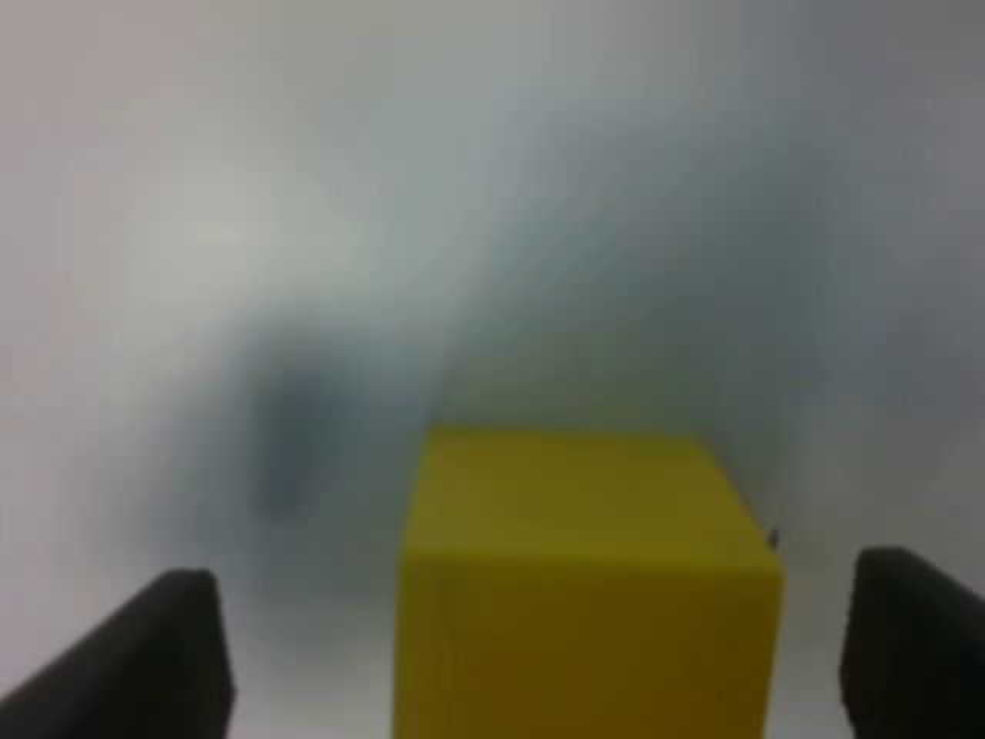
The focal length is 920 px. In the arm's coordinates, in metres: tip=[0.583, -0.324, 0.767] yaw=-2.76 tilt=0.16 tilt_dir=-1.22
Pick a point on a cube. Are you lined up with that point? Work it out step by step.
Cube: pixel (585, 591)
Spot straight below the gripper: (525, 613)
Error right in the picture ≈ 0.005 m
Error up in the picture ≈ 0.014 m
Picture right, in the arm's axes = (cos(yaw), sin(yaw)) = (cos(-2.76), sin(-2.76)) = (-0.928, -0.372)
Picture up, in the arm's axes = (-sin(yaw), cos(yaw)) = (0.372, -0.928)
Move = error right × picture right + error up × picture up = 0.005 × (-0.928, -0.372) + 0.014 × (0.372, -0.928) = (0.001, -0.015) m
New position = tip + move = (0.583, -0.324) + (0.001, -0.015) = (0.584, -0.339) m
Length of the move = √(0.001² + (-0.015)²) = 0.015 m
Lined up (within 0.02 m)? 0.015 < 0.02, so yes
